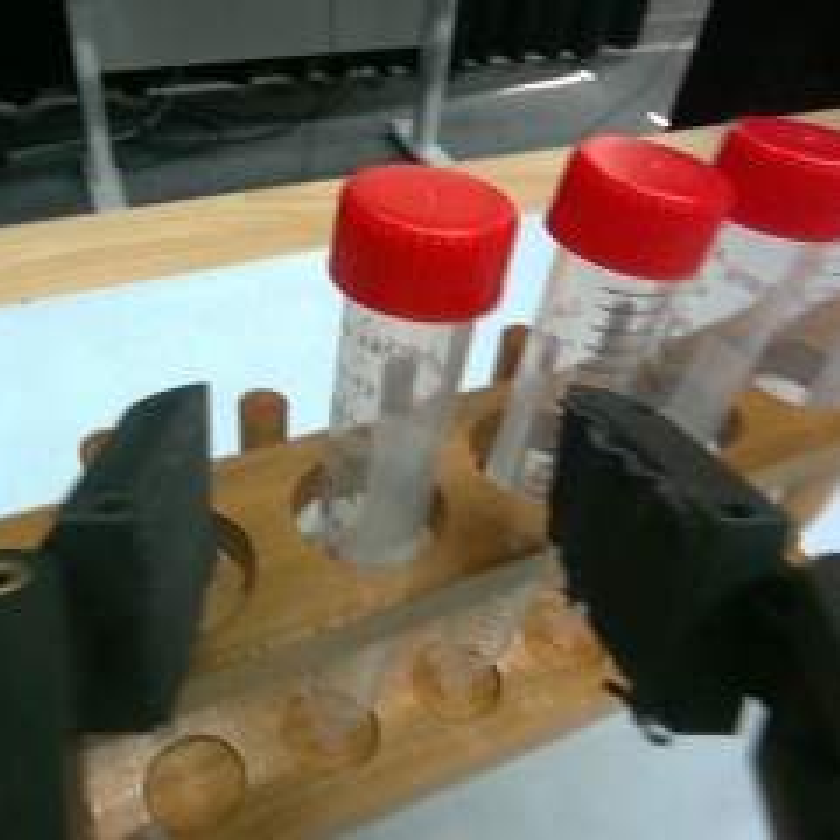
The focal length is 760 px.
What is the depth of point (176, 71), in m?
1.973
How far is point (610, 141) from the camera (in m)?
0.099
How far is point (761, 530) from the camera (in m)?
0.066
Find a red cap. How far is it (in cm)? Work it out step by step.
Pixel: (425, 218)
Endpoints: (339, 226), (507, 260)
Size in the image = sqrt((507 - 339)**2 + (260 - 226)**2) = 171 px
Physical size ~ 1.9 cm
Distance = focal length * physical size / size in the image = 760 * 1.9 / 171 = 8.4 cm
